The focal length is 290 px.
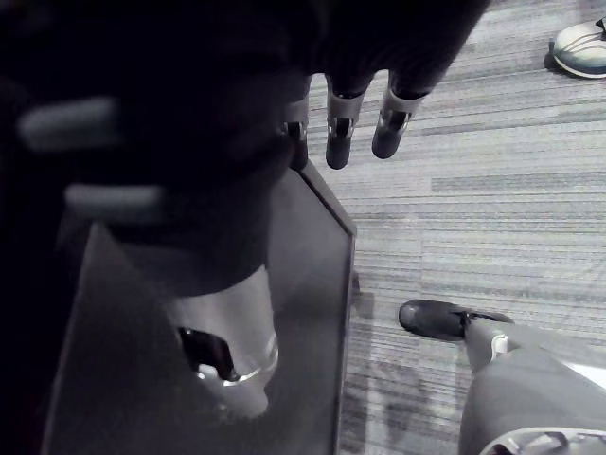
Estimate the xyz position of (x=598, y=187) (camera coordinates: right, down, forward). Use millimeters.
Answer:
(566, -93, 521)

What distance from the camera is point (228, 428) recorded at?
11.2cm

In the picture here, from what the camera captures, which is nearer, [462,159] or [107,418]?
[107,418]

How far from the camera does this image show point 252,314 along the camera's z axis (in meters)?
0.077

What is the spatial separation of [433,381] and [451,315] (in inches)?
5.50

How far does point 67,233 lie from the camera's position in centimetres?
6.1

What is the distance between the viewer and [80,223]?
0.062m

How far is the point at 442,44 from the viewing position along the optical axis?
0.063 metres

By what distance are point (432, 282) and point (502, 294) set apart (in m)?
0.123

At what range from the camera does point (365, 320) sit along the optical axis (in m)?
0.612

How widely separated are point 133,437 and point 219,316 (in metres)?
0.041

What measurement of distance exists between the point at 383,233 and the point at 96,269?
61.3 cm

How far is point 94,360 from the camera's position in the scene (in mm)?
67

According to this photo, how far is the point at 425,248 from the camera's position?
23.46 inches

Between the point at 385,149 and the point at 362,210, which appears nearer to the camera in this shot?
the point at 385,149

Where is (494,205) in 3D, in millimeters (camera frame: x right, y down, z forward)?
(402, -64, 573)

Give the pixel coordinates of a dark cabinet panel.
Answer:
[312,285]

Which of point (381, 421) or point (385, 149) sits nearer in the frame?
point (385, 149)
